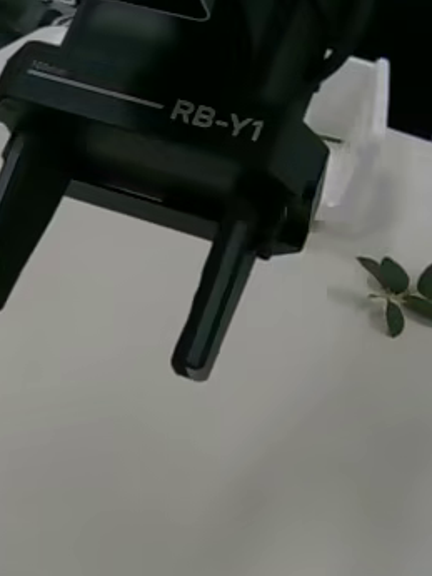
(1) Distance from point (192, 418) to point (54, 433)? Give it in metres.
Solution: 0.107 metres
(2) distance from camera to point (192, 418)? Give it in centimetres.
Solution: 50.4 centimetres
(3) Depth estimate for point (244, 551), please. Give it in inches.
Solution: 16.5 inches
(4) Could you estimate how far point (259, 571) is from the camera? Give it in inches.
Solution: 16.1 inches
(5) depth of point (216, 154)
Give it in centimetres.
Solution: 20.5 centimetres
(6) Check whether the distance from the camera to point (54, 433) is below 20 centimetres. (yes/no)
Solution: No
